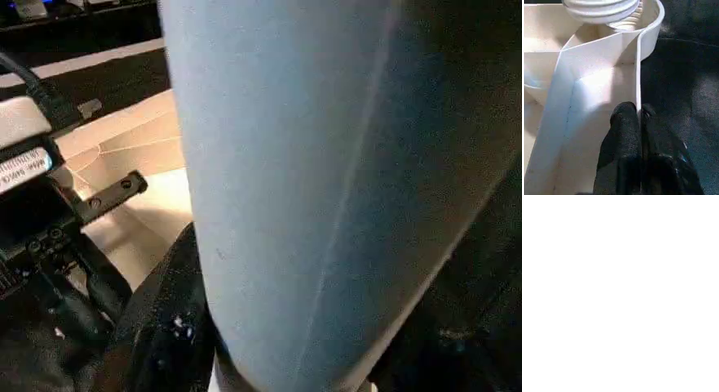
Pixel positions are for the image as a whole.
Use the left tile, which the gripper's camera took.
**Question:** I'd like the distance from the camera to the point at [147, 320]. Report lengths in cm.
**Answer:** 6.7 cm, roughly.

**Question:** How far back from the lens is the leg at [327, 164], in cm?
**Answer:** Looks like 4.2 cm.

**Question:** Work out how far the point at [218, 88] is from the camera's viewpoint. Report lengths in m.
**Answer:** Estimated at 0.043 m.

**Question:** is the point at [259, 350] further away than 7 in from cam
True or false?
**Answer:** false

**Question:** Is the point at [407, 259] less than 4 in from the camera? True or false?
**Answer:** true

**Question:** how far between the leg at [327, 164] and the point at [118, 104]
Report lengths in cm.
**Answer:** I'd say 68.3 cm.

